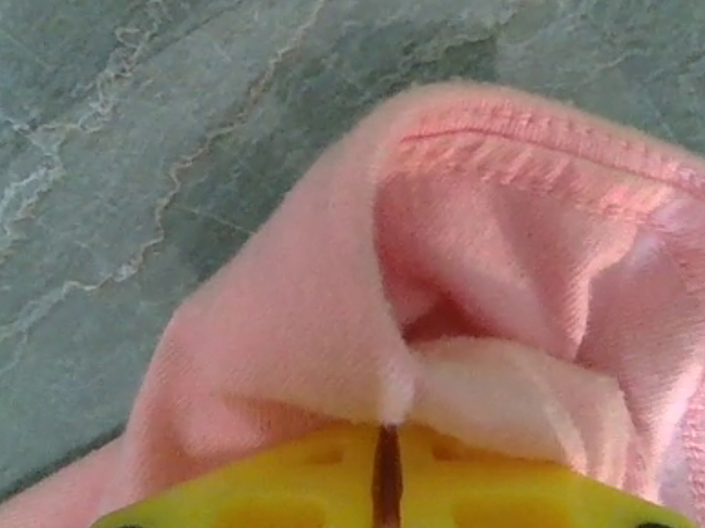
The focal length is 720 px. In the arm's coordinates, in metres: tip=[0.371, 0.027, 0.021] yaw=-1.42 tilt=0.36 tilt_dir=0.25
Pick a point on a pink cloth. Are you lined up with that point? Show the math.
Pink cloth: at (503, 269)
Where the gripper would land: (391, 429)
Offset right in the image: about 0.014 m
Offset up in the image: about 0.025 m
Image right, in the arm's axes = (cos(yaw), sin(yaw)) = (cos(-1.42), sin(-1.42)) = (0.150, -0.989)
Image up, in the arm's axes = (-sin(yaw), cos(yaw)) = (0.989, 0.150)
Move = offset right * image right + offset up * image up = 0.014 * (0.150, -0.989) + 0.025 * (0.989, 0.150) = (0.027, -0.010) m
Goal = tip + move = (0.371, 0.027) + (0.027, -0.010) = (0.398, 0.017) m
Distance to move = sqrt(0.027^2 + (-0.010)^2) = 0.029 m
Lined up (within 0.02 m)? 0.029 >= 0.02, so no
